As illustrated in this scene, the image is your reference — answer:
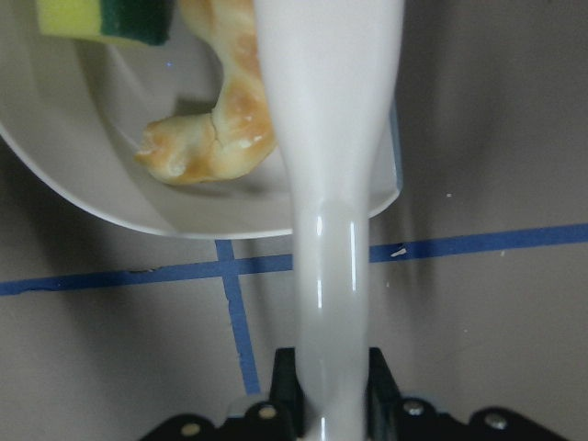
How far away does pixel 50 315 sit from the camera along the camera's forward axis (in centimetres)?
27.8

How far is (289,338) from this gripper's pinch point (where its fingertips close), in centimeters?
10.0

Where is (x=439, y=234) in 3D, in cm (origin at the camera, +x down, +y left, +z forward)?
(0.7, -7.6, 22.6)

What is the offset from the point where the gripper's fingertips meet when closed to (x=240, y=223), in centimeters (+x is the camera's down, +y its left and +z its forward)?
(-5.7, 3.8, 4.3)

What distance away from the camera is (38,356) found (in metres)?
0.291

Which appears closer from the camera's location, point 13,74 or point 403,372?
point 13,74

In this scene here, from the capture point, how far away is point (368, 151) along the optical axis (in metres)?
0.124

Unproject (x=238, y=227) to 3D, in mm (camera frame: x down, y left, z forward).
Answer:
(2, 27, 200)

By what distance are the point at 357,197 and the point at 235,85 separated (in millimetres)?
99

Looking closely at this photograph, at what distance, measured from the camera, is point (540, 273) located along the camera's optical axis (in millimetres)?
224

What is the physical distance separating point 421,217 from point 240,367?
14.6cm

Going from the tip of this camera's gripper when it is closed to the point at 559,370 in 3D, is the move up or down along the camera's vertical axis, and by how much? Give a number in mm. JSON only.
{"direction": "down", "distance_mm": 26}

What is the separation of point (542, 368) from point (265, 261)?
6.61 inches

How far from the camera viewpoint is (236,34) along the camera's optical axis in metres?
0.187

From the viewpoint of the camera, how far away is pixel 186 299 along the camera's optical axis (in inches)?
10.24

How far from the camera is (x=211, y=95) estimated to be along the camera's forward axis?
0.725 feet

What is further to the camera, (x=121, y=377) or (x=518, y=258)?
(x=121, y=377)

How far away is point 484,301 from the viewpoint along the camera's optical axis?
0.765 feet

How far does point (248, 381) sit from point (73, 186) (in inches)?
6.30

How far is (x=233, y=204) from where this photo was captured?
0.224 m

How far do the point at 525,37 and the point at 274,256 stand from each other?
0.164 metres

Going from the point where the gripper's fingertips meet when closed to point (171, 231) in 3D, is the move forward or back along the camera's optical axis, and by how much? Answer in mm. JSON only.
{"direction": "forward", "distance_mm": 30}

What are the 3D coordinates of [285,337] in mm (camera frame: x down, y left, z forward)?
(70, 6, 258)

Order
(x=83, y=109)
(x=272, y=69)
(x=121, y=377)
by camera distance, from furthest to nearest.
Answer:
(x=121, y=377), (x=83, y=109), (x=272, y=69)

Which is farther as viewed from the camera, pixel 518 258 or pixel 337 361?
pixel 518 258

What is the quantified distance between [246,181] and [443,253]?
11.2 cm

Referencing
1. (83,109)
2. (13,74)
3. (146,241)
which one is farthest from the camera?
(146,241)
